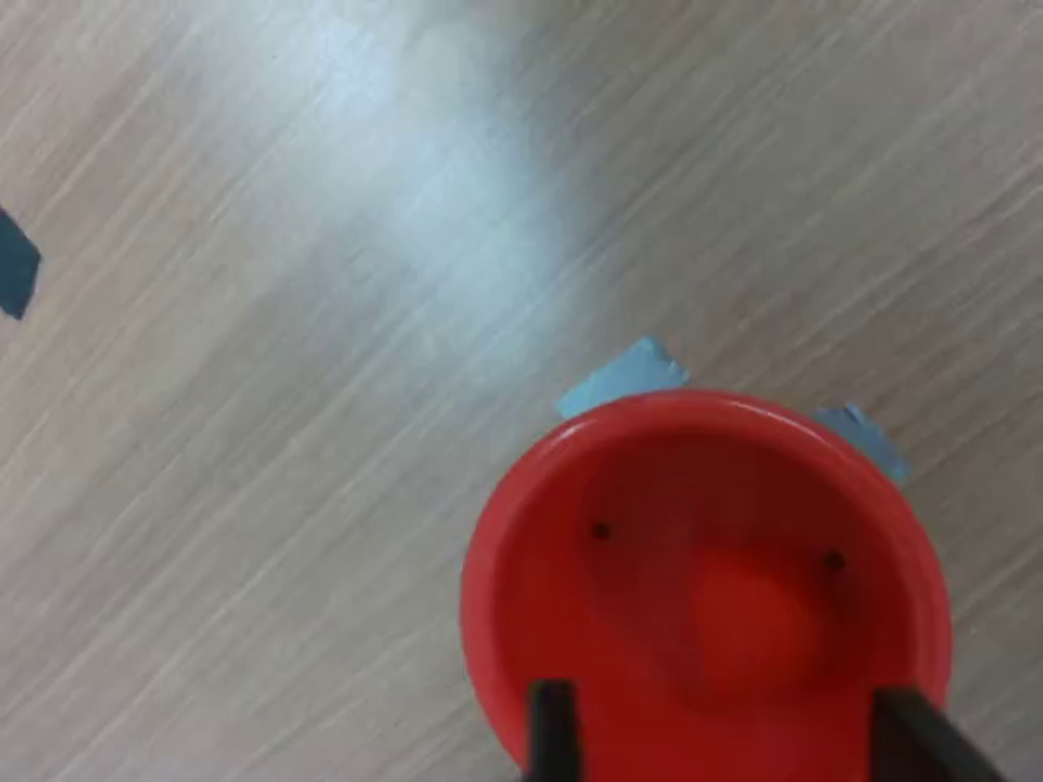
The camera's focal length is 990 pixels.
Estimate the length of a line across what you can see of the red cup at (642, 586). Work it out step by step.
Physical span ≈ 9.3 cm
Opposite edges: (463, 586), (944, 586)
Apparent span = 944 - 463 = 481 px
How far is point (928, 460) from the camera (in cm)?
25.2
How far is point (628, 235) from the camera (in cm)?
26.5
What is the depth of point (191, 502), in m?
0.310
